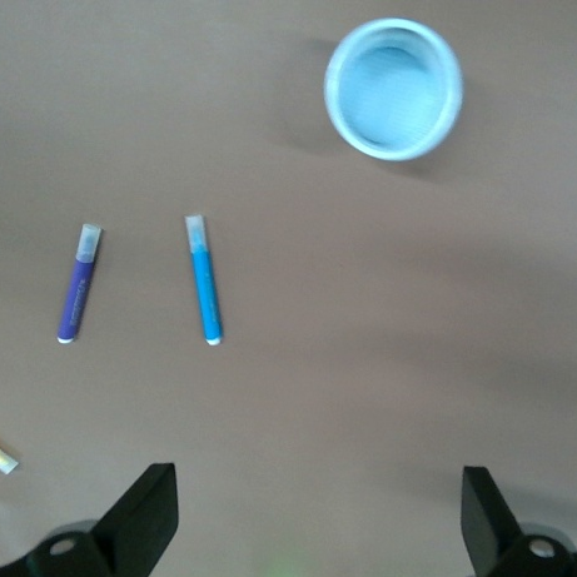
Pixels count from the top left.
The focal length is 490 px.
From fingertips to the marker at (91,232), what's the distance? 40 centimeters.
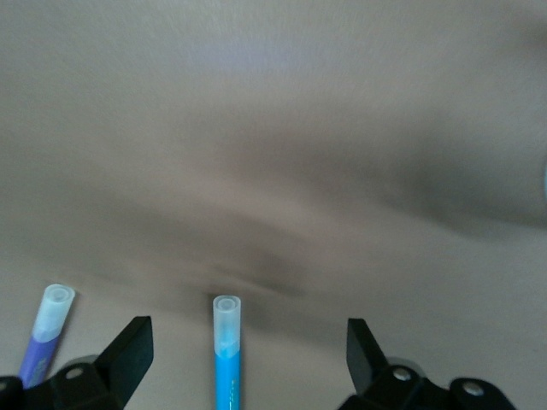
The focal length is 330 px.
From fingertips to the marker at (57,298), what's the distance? 12 centimeters.
